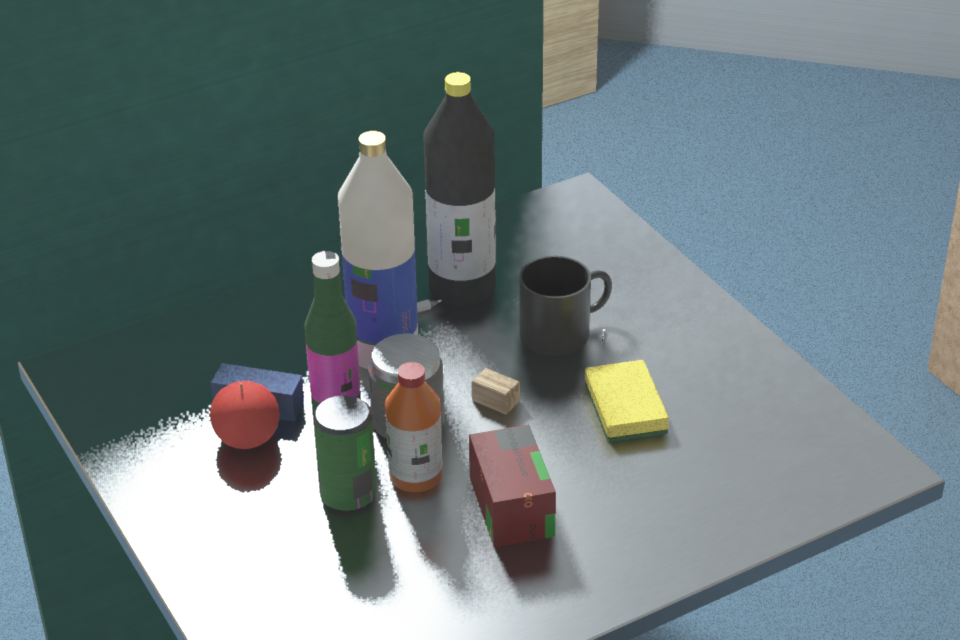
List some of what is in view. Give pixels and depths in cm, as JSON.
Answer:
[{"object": "mug", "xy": [557, 304], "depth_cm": 227.4}, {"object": "sponge", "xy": [626, 401], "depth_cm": 221.2}]

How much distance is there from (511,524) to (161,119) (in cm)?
76.2

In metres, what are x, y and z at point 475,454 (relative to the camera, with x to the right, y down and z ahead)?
(-0.005, 0.150, 2.079)

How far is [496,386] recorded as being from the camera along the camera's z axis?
7.302 ft

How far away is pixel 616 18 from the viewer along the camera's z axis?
472.3cm

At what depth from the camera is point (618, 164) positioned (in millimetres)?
4294

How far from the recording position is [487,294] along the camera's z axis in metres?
2.415

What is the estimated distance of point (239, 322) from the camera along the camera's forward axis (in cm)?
238.4

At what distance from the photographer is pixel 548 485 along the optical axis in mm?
2034

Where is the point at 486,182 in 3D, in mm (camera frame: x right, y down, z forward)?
(8, -171, 2310)

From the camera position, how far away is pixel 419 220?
2738 mm

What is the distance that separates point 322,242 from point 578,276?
1.586 feet

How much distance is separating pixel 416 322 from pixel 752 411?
0.425 m

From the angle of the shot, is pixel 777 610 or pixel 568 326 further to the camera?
pixel 777 610

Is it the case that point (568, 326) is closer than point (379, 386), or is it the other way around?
point (379, 386)

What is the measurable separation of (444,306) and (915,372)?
1570 mm

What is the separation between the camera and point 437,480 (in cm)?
213.4

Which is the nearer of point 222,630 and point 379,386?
point 222,630
